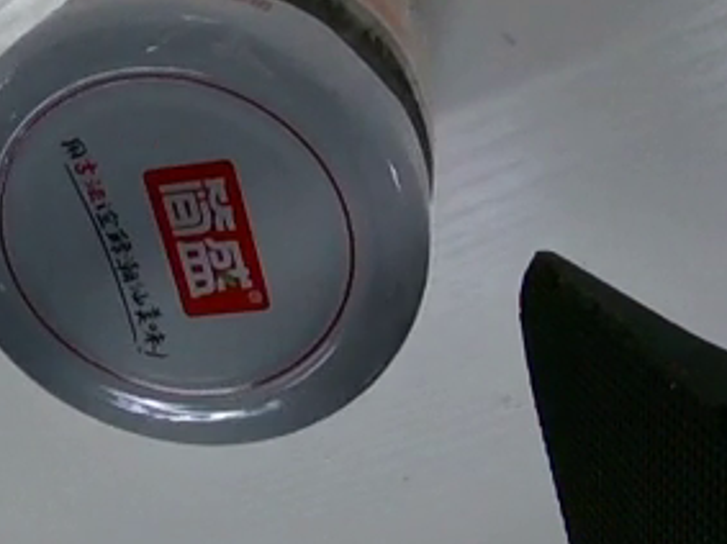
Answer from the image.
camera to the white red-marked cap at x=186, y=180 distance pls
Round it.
12 cm
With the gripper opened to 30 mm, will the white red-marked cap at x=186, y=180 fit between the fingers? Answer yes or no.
no
